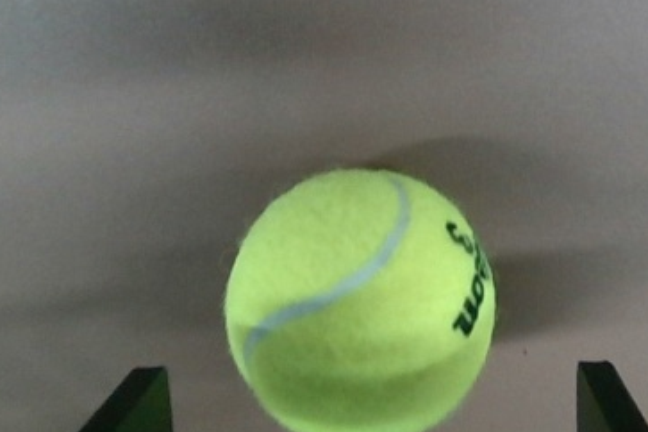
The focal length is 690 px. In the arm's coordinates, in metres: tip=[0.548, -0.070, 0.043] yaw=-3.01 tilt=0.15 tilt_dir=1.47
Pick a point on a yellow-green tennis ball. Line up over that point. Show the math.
Yellow-green tennis ball: pixel (357, 290)
Where the gripper would land: (374, 379)
Error right in the picture ≈ -0.001 m
Error up in the picture ≈ 0.031 m
Picture right, in the arm's axes = (cos(yaw), sin(yaw)) = (cos(-3.01), sin(-3.01)) = (-0.991, -0.131)
Picture up, in the arm's axes = (-sin(yaw), cos(yaw)) = (0.131, -0.991)
Move = error right × picture right + error up × picture up = -0.001 × (-0.991, -0.131) + 0.031 × (0.131, -0.991) = (0.005, -0.031) m
Target = tip + move = (0.548, -0.070) + (0.005, -0.031) = (0.553, -0.101) m
Length of the move = √(0.005² + (-0.031)²) = 0.031 m
Lined up before the move (within 0.02 m)? 0.031 ≥ 0.02, so no
